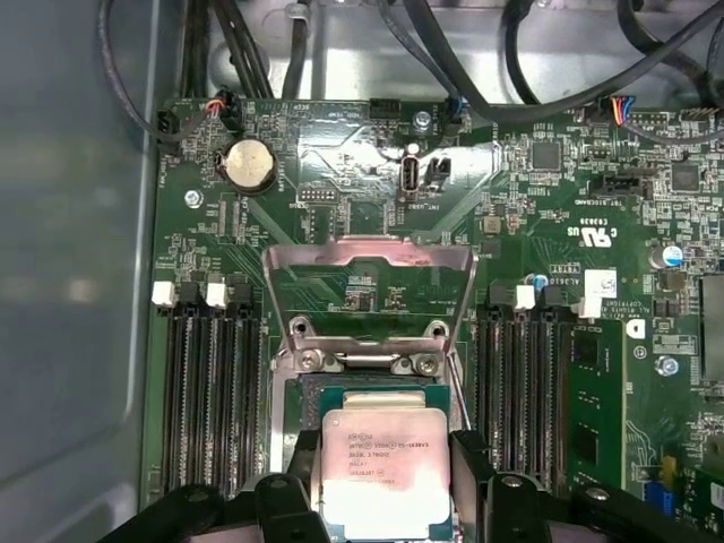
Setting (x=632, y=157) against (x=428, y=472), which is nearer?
(x=428, y=472)

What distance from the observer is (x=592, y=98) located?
0.179 meters

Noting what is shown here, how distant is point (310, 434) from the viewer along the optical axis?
0.149m

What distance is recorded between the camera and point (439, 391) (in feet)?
0.523

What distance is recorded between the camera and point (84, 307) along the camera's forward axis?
14.7 cm

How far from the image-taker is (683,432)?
17.7 cm

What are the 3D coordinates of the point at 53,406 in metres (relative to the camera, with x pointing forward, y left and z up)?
(0.133, 0.092, -0.039)

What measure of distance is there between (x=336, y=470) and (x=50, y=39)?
6.23 inches

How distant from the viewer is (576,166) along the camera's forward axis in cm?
18.6

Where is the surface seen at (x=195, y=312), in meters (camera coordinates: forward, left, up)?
(0.177, 0.065, -0.014)

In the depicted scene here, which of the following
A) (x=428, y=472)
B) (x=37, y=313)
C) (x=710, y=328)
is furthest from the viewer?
(x=710, y=328)

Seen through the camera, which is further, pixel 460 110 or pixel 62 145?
pixel 460 110

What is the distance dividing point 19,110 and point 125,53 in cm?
6.1

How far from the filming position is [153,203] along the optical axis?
18.7 centimetres

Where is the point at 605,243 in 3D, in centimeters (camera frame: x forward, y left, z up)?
(18.3, -10.1, 1.3)

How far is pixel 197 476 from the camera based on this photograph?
17.7cm

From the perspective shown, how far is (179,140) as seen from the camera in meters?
0.173

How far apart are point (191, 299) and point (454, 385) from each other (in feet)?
0.350

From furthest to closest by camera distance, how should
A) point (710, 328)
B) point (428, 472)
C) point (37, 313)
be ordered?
point (710, 328) → point (428, 472) → point (37, 313)

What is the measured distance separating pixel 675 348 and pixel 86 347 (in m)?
0.221

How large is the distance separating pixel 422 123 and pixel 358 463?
0.440 ft

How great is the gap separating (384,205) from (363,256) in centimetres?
2.3

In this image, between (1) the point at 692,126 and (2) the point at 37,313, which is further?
(1) the point at 692,126
